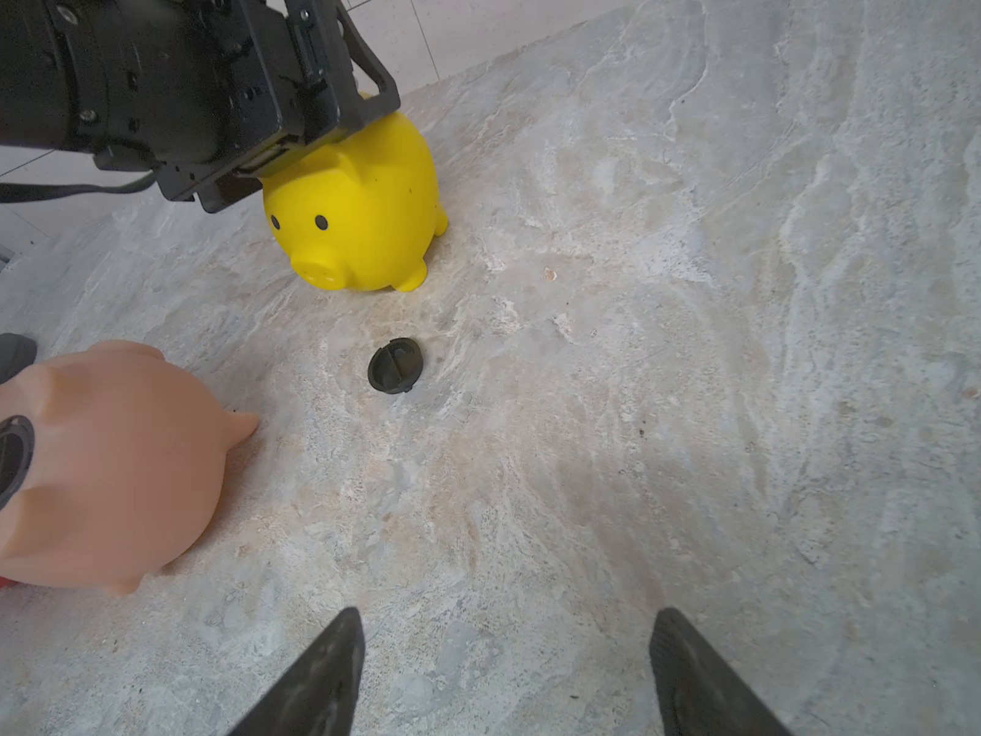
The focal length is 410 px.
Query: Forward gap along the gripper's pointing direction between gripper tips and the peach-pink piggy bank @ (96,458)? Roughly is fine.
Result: around 9 cm
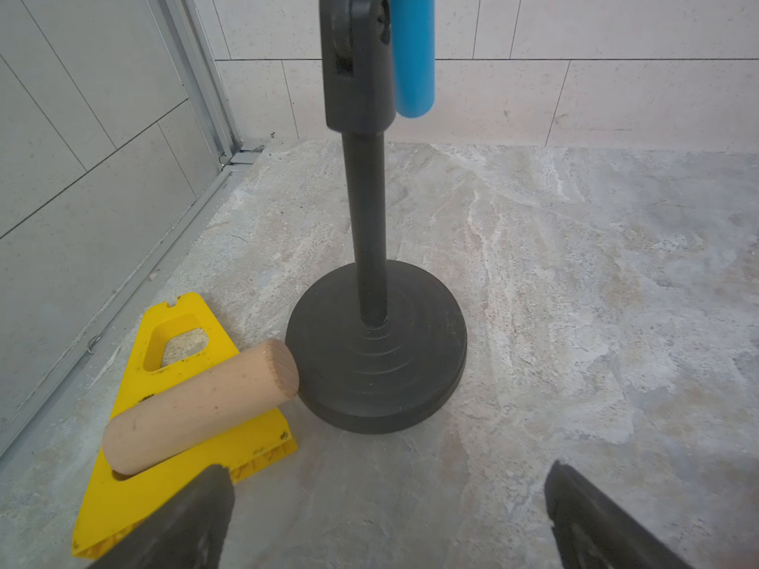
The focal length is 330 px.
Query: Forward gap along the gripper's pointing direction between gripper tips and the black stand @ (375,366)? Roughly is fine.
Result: around 8 cm
